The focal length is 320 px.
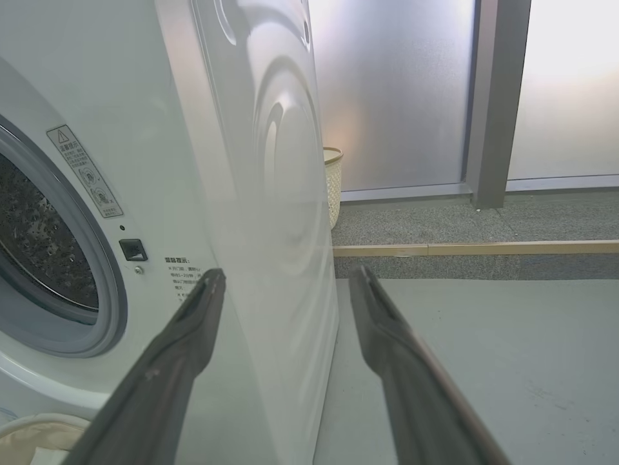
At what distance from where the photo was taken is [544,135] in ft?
3.507

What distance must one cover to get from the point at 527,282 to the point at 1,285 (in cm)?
121.0

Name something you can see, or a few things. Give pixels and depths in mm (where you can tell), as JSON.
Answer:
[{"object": "woven bin", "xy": [333, 187]}, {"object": "wooden strip", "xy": [521, 247], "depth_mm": 918}]

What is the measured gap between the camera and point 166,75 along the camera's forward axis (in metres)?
0.206

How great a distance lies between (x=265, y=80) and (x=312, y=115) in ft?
0.716

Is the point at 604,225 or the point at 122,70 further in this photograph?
the point at 604,225

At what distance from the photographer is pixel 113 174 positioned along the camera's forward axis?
0.244 meters

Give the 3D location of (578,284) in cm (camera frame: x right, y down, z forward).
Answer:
(74.2, 14.4, 91.1)

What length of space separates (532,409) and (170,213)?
2.436 feet

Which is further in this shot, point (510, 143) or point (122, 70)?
point (510, 143)

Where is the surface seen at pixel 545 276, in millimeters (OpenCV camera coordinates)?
(671, 126, 938)

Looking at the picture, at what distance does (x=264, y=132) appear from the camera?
13.42 inches

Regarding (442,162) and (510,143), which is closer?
(510,143)

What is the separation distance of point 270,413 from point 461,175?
108.7 centimetres

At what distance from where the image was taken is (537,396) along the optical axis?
2.110 ft

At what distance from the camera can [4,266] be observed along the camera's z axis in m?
0.457

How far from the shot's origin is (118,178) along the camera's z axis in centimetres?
24.5

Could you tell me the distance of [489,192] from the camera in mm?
1077
